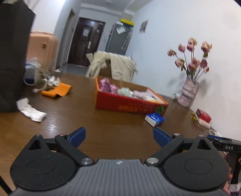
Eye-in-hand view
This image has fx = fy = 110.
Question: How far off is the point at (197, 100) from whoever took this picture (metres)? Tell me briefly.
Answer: 0.801 m from the camera.

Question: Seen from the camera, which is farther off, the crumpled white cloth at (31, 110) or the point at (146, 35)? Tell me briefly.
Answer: Probably the point at (146, 35).

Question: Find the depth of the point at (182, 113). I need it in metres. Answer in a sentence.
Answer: That's 0.673 m.

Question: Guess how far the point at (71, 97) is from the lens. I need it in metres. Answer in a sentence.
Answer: It's roughly 0.429 m from the lens.

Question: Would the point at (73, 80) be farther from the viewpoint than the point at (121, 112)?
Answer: Yes

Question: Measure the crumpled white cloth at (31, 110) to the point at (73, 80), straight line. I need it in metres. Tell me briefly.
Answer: About 0.384 m, straight-line.

